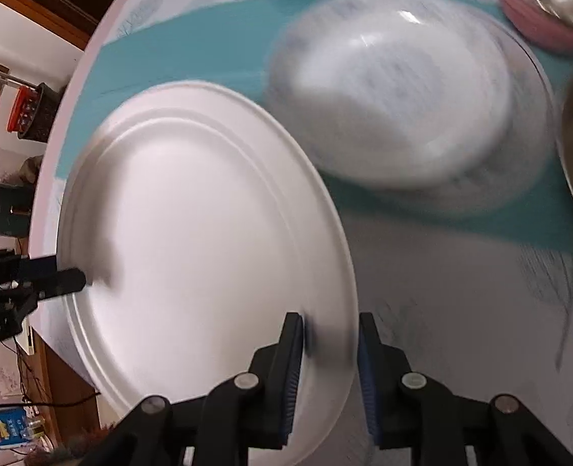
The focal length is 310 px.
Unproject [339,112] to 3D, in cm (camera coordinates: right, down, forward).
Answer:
(3.7, -8.8, 21.2)

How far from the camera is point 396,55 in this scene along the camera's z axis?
0.201 m

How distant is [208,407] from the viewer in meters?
0.069

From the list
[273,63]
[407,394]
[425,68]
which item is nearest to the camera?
[407,394]

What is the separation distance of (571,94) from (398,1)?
0.156 meters

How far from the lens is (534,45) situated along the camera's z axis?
158 mm

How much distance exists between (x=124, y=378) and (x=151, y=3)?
481mm

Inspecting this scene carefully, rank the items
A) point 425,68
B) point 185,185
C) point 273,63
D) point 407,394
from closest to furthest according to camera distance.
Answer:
1. point 407,394
2. point 185,185
3. point 425,68
4. point 273,63

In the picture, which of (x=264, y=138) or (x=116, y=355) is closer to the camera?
(x=264, y=138)

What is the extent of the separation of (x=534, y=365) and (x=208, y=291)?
21.5 centimetres

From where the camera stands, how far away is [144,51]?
315 mm

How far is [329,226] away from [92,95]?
42.9 cm

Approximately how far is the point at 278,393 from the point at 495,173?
187 mm

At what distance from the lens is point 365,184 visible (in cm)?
20.0

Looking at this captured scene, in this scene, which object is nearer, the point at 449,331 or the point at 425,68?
the point at 449,331

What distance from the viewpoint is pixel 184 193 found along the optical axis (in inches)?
6.46

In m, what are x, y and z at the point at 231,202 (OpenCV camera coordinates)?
(-0.027, -0.015, 0.150)

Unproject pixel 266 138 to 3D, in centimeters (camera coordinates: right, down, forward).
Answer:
(-0.9, -4.0, 12.6)

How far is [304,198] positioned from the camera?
0.120 metres

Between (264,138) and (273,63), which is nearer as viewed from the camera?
(264,138)

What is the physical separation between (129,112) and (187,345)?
0.473ft

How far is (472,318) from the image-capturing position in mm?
166

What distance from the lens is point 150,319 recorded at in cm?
18.5
